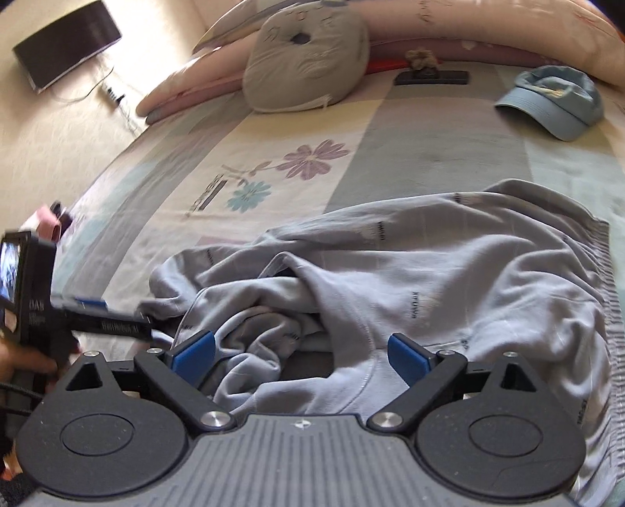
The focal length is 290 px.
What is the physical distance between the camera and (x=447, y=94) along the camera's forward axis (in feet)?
1.348

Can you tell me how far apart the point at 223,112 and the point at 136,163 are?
1.146ft

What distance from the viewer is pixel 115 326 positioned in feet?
0.759

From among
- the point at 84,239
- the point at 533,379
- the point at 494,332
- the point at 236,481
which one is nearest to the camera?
the point at 236,481

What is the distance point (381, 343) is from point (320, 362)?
5.5 cm

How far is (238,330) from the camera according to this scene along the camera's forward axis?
21.9 cm

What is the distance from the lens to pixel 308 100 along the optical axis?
1.716 feet

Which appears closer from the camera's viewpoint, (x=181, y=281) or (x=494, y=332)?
(x=494, y=332)

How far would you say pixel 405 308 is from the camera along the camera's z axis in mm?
204

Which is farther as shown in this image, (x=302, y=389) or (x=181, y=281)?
(x=181, y=281)

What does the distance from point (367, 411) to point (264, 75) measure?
67.9cm

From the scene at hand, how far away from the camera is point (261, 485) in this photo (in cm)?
3.8

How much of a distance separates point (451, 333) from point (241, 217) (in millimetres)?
299

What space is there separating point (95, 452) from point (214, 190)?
474mm

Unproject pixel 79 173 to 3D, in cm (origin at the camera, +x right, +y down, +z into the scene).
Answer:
(-141.3, -60.0, 135.5)

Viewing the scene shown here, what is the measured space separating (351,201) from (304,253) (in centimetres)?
9.6

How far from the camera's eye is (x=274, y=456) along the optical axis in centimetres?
4.5

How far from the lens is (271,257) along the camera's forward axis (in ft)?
0.894

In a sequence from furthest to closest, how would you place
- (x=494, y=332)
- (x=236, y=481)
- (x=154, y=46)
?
(x=154, y=46)
(x=494, y=332)
(x=236, y=481)

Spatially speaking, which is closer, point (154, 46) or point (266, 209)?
point (266, 209)

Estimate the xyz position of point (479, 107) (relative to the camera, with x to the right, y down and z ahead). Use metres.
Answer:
(0.289, -0.265, 0.359)

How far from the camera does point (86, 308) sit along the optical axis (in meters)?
0.221

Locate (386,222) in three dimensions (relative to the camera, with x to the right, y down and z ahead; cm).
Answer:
(7.6, -4.2, 25.9)
